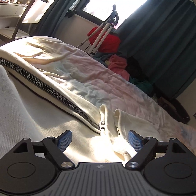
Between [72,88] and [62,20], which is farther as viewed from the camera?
[62,20]

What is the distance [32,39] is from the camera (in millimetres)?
397

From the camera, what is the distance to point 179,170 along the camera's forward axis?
42mm

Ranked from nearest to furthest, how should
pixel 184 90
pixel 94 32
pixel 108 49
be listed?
pixel 94 32 → pixel 108 49 → pixel 184 90

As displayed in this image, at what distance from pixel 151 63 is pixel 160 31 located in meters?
0.58

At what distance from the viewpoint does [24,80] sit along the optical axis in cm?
20.5

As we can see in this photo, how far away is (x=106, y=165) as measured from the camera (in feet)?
0.19

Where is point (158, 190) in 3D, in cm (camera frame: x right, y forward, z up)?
(2.9, 3.4, -4.4)

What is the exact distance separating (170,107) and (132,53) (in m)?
0.94

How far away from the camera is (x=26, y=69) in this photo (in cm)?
20.6

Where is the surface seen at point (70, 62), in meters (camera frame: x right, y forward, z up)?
(-0.117, 0.449, 0.151)

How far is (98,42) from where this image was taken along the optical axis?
3.975 ft

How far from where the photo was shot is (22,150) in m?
0.07

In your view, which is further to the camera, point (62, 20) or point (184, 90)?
point (184, 90)

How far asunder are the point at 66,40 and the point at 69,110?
166.2 cm

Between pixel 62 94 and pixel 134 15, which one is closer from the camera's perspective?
pixel 62 94

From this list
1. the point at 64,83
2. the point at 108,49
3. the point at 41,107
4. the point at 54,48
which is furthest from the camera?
the point at 108,49

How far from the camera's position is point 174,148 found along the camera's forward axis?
0.07 m

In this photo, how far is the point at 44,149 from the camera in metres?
0.08

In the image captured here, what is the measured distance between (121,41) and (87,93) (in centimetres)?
137.8

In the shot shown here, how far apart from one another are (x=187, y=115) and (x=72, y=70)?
196.9 centimetres

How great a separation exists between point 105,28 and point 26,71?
1.06 metres

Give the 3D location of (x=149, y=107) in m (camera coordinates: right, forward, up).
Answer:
(0.323, 0.649, -0.057)
